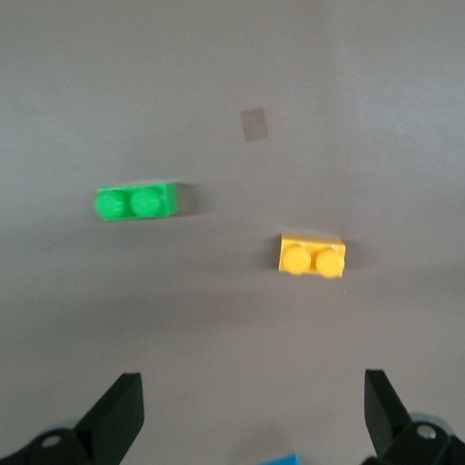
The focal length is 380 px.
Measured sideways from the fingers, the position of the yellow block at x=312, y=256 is 4 cm right.
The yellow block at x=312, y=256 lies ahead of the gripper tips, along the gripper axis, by 20 cm.
